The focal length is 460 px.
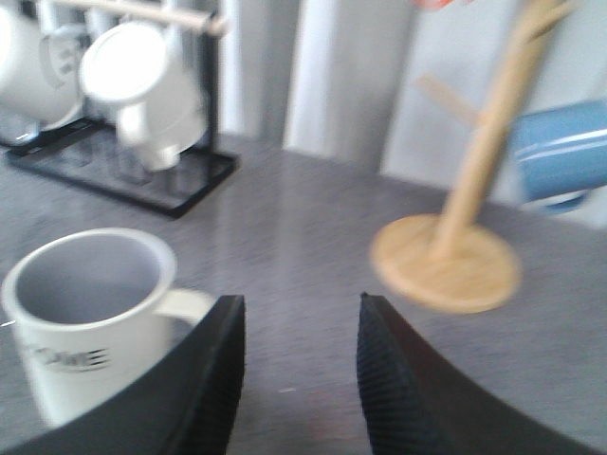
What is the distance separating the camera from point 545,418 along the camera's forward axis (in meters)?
0.318

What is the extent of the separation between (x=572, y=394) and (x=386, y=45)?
0.392 m

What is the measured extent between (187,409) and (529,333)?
37.8cm

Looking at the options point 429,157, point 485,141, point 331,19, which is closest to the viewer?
point 485,141

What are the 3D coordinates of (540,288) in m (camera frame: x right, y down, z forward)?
(0.213, 0.065, 0.429)

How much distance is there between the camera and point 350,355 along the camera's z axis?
34.6 cm

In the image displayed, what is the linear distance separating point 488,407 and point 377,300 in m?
0.044

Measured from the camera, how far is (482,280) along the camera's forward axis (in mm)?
413

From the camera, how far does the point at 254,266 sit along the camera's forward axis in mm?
418

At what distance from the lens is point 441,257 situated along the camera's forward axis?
430mm

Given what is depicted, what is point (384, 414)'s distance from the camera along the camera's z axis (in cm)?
9.1

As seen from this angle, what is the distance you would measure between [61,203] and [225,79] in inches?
10.35

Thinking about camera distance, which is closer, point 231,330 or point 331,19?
point 231,330

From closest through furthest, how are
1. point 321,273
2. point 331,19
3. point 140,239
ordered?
1. point 140,239
2. point 321,273
3. point 331,19

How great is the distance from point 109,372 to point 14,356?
0.367ft

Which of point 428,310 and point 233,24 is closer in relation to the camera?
point 428,310

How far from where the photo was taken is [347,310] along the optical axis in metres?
0.383

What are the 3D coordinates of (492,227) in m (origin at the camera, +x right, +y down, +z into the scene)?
(0.200, 0.010, 0.504)

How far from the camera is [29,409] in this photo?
291 mm

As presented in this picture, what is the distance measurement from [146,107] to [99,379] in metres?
0.223

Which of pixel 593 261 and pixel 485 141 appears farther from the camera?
pixel 593 261

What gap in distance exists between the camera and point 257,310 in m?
0.375

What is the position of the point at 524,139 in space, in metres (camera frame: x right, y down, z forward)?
(0.162, -0.058, 0.349)
